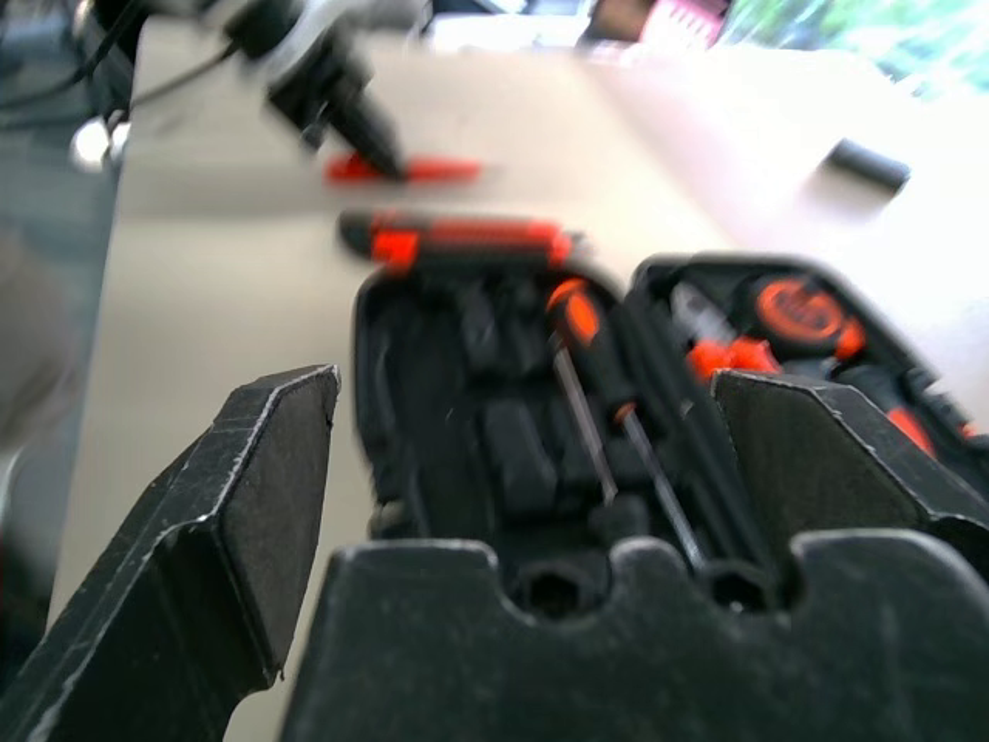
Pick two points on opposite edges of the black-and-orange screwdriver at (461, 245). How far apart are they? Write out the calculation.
Real span ≈ 12.9 cm
Edge pixels: (342, 238), (572, 252)
Span in the image = √((572 - 342)² + (252 - 238)²) = 230 px
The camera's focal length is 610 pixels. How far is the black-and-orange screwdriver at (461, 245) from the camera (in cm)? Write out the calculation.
Distance from the camera = focal length × real span / span in the image = 610 × 12.9 / 230 = 34.2 cm
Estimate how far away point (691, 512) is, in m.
0.25
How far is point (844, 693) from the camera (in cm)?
4.3
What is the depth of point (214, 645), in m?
0.06
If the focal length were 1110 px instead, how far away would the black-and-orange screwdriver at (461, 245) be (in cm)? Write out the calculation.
Distance from the camera = focal length × real span / span in the image = 1110 × 12.9 / 230 = 62.3 cm
